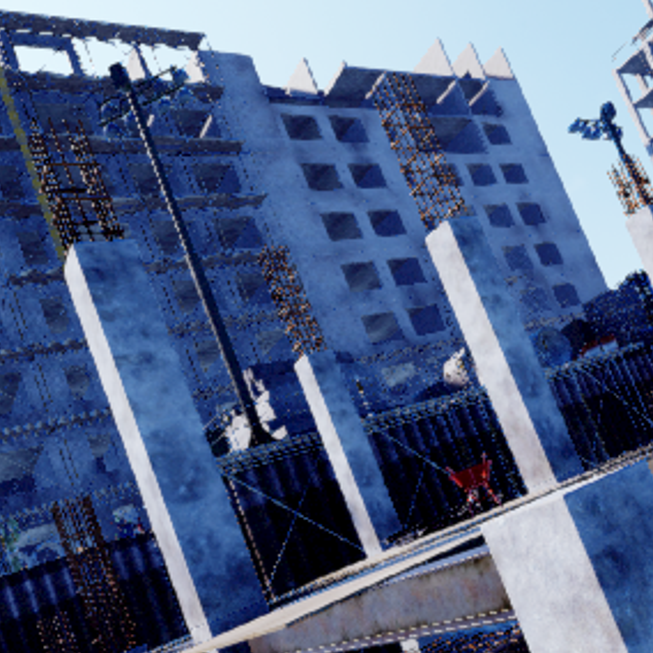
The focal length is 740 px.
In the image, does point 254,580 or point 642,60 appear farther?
point 642,60

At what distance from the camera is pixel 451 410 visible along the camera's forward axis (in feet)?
70.0

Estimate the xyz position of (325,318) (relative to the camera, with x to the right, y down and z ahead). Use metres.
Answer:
(0.26, -0.32, 50.58)

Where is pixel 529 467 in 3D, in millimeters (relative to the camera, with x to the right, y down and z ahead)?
(2886, 1999, 9908)

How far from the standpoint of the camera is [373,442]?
64.7 feet

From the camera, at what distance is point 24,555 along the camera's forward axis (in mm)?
33208

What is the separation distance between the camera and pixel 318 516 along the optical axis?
1826 cm

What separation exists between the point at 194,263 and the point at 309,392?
719 cm

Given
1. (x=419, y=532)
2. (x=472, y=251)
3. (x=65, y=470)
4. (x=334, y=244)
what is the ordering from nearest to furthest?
(x=419, y=532) < (x=472, y=251) < (x=65, y=470) < (x=334, y=244)

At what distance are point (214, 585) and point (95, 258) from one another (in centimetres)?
351

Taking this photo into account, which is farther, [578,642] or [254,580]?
[254,580]

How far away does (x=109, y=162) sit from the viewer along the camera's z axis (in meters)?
48.8

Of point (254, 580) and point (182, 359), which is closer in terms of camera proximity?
point (254, 580)

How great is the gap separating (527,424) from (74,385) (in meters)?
41.2

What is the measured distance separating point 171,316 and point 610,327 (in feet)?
88.1

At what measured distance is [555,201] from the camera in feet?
221

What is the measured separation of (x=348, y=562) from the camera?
1787 centimetres

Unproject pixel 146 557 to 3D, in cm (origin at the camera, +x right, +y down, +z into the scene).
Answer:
(-557, 745, 2403)

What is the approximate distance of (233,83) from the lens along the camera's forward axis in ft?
183

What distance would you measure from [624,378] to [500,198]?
4066 centimetres

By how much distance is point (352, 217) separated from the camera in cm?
5789

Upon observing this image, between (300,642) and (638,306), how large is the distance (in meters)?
26.7

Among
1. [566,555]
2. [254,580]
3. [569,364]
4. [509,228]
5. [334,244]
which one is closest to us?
[566,555]
